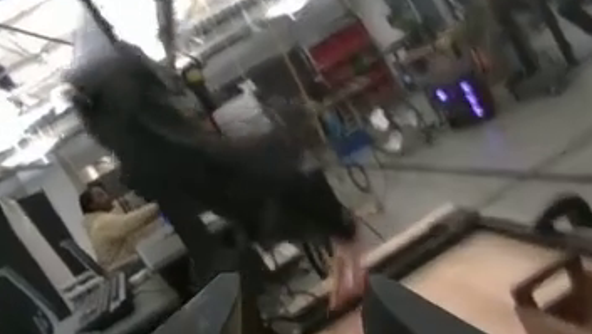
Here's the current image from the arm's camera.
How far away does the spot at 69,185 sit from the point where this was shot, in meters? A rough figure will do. roughly 4.3 m
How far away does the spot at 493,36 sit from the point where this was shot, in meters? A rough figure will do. roughly 4.7 m
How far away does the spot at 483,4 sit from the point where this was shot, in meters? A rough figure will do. roughly 4.7 m
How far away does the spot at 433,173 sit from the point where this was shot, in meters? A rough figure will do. roughly 4.5 m
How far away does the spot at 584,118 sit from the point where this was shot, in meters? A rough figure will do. roughly 3.8 m
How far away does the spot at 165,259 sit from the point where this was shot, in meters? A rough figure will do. roughly 1.2 m
